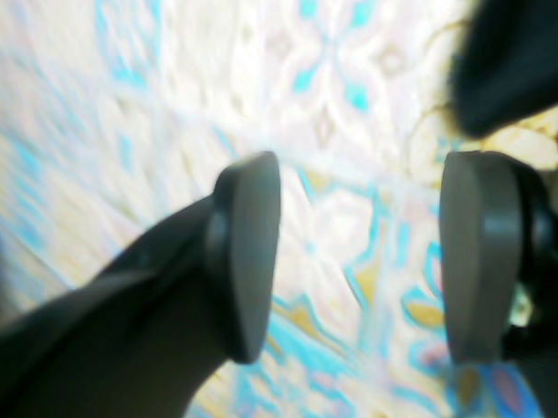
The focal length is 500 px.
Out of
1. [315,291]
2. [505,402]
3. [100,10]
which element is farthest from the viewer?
[100,10]

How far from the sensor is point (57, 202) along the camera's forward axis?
0.486 metres

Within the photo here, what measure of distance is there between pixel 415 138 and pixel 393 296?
0.066 metres

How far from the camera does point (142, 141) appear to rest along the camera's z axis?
34.9cm

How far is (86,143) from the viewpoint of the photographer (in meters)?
0.423

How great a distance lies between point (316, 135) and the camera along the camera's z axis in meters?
0.226

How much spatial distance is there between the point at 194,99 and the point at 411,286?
0.170 meters

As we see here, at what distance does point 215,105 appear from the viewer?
11.05 inches

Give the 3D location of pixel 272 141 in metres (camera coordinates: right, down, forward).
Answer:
(-0.002, -0.033, 0.249)

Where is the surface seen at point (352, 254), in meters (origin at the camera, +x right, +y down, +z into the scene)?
(0.033, 0.020, 0.217)

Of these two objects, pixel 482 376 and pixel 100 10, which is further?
pixel 100 10

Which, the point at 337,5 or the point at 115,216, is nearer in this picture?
the point at 337,5

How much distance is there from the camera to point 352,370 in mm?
223

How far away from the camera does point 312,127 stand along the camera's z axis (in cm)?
22.7

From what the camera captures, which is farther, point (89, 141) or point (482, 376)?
point (89, 141)

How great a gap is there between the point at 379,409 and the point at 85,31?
1.106ft

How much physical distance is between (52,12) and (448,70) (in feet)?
1.217

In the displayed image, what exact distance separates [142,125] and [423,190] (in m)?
0.219

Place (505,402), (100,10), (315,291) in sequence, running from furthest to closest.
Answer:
(100,10) → (315,291) → (505,402)

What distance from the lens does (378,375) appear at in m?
0.211

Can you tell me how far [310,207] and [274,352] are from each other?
0.273 ft

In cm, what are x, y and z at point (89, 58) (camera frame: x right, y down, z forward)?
(-13.4, -11.0, 39.7)

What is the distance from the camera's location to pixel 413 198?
0.623ft
